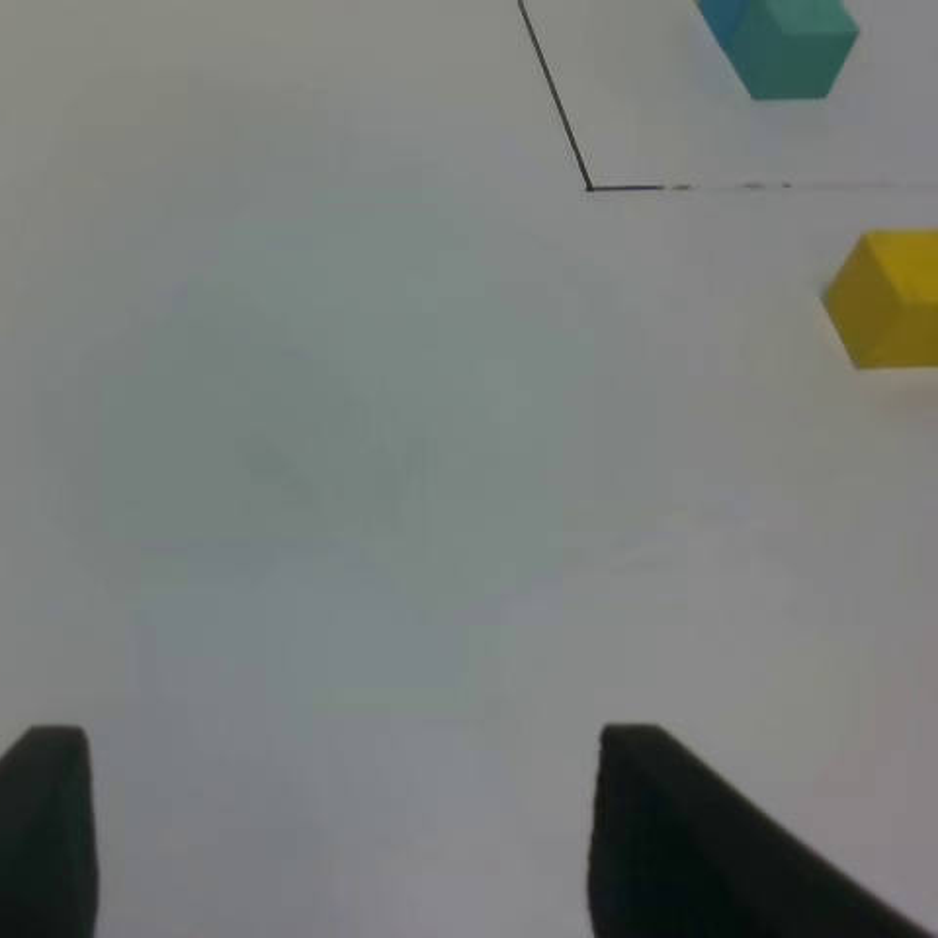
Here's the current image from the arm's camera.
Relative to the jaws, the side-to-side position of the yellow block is 21.9cm to the right.
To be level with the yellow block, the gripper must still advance 35.8cm.
